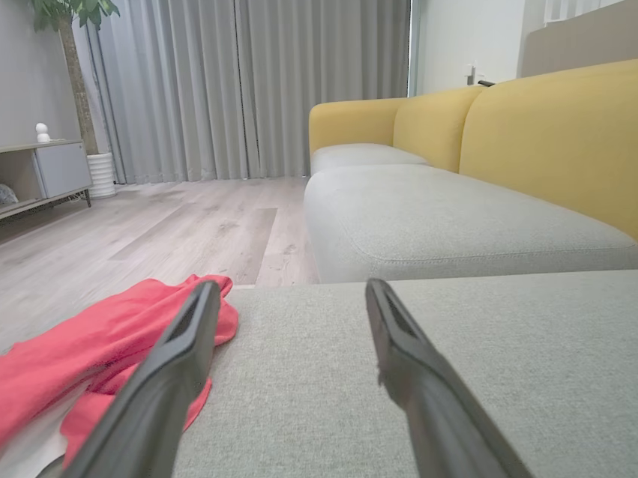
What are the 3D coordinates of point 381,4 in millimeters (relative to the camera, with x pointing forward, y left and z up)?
(3360, -540, 2065)

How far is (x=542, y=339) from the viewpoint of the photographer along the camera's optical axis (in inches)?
12.39

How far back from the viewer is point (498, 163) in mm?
1343

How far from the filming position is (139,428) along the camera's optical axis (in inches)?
2.26

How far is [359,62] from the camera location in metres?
3.482

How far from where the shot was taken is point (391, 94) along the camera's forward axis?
3.577m

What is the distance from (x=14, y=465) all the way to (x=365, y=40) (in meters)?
3.815

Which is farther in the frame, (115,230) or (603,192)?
(115,230)

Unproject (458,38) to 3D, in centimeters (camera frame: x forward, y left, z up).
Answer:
(241.5, -86.7, 125.4)

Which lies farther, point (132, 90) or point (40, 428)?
point (132, 90)

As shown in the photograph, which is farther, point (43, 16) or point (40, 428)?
point (43, 16)

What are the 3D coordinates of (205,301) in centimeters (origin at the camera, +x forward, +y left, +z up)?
(8.9, 2.8, -1.6)

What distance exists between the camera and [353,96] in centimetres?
355.4

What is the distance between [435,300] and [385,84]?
352.9 cm

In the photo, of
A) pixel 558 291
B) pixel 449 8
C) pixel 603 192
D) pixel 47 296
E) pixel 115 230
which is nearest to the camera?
pixel 558 291

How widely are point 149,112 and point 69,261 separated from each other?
7.751 feet

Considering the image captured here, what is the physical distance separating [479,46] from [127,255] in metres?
2.169

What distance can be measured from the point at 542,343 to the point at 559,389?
2.20 inches

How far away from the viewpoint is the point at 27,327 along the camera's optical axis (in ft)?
3.464

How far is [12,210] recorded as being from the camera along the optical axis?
1933mm

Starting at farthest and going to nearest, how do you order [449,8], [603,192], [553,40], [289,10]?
[289,10]
[449,8]
[553,40]
[603,192]

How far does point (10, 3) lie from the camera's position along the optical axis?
2.352 meters

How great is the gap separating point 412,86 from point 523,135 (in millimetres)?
2424
